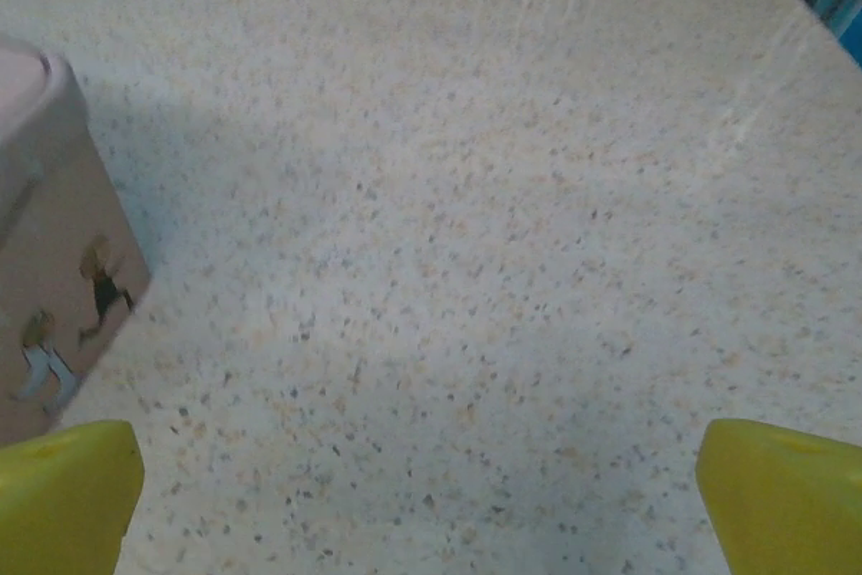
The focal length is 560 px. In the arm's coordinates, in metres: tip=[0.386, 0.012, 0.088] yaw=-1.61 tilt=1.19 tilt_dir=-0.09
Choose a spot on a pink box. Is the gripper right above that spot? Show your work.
Pink box: pixel (49, 274)
Going straight down, the gripper lands at: (385, 556)
Error right in the image: about -0.091 m
Error up in the image: about 0.052 m
Image right, in the arm's axes = (cos(yaw), sin(yaw)) = (cos(-1.61), sin(-1.61)) = (-0.039, -0.999)
Image up, in the arm's axes = (-sin(yaw), cos(yaw)) = (0.999, -0.039)
Move = error right * image right + error up * image up = -0.091 * (-0.039, -0.999) + 0.052 * (0.999, -0.039) = (0.055, 0.089) m
Goal = tip + move = (0.386, 0.012) + (0.055, 0.089) = (0.441, 0.101) m
Distance to move = sqrt(0.055^2 + 0.089^2) = 0.105 m
Lined up (within 0.02 m)? 0.105 >= 0.02, so no
